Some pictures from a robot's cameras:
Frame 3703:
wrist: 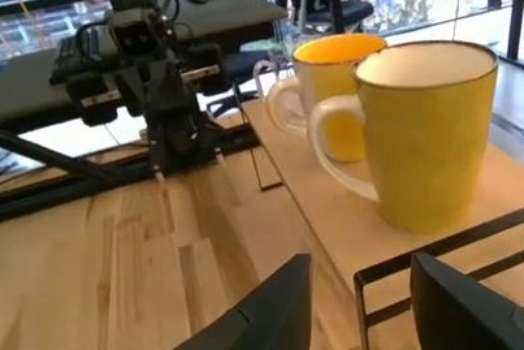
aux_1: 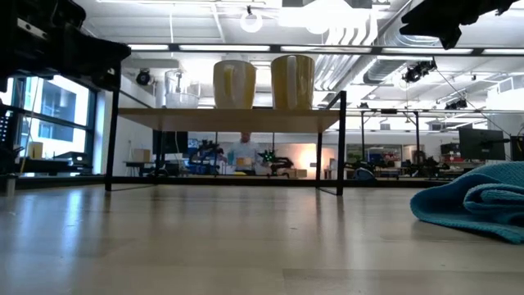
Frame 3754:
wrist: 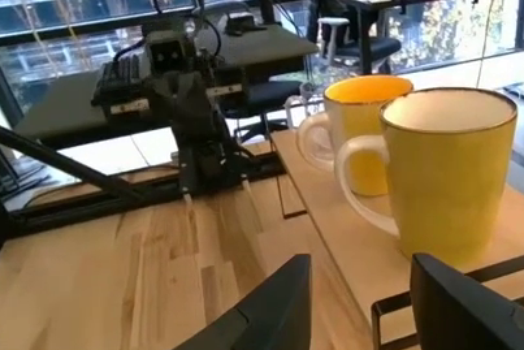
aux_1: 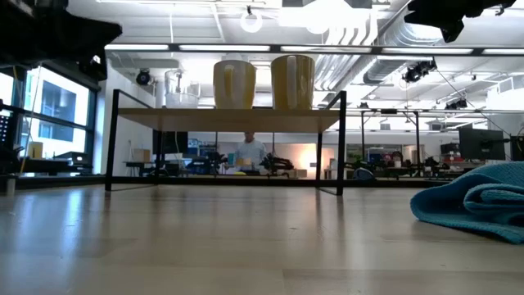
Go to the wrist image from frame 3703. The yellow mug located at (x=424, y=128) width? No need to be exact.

That'd be about 12 centimeters.

